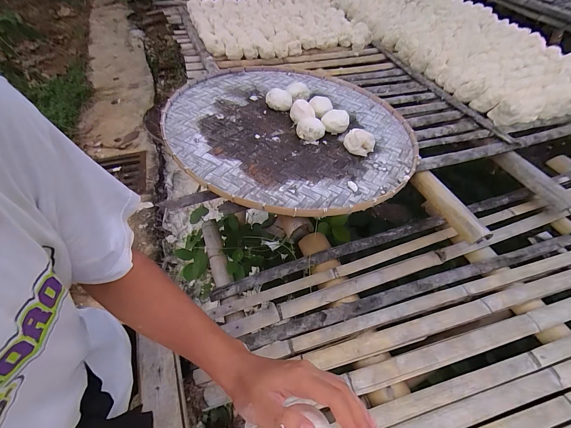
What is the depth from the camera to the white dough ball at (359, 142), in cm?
75.3
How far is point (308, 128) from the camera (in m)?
0.754
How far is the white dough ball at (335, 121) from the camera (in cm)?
81.3
